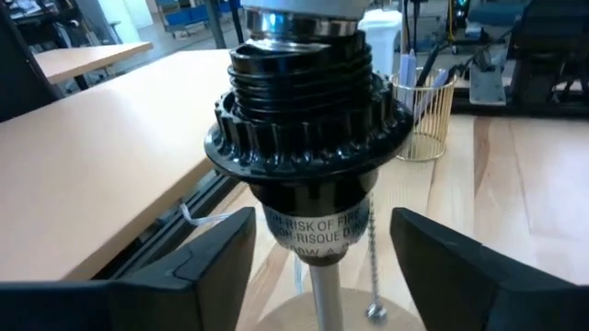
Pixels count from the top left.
Okay, pixel 140,51 versus pixel 484,209: which one's closer to the camera?
1: pixel 484,209
2: pixel 140,51
Answer: 1
Pixel 154,74 or pixel 365,195: which one is nearer the camera?
1: pixel 154,74
2: pixel 365,195
Answer: 2
Say the depth of pixel 26,110.
1: 0.849 m
2: 3.406 m
3: 0.424 m
4: 1.701 m
Answer: 1
Need depth of pixel 336,72 from the camera.
1: 0.071 m
2: 0.140 m
Answer: 1
please estimate depth for pixel 213,306
1: 0.068 m
2: 0.046 m
Answer: 1
If you stretched a string from pixel 484,209 straight to pixel 213,306, how long would it be?
1: 1.017 m
2: 0.188 m
3: 0.579 m
4: 0.330 m
Answer: 4
Estimate the real-world distance between pixel 26,110 and pixel 154,74.
1: 0.367 m
2: 0.204 m
Answer: 1
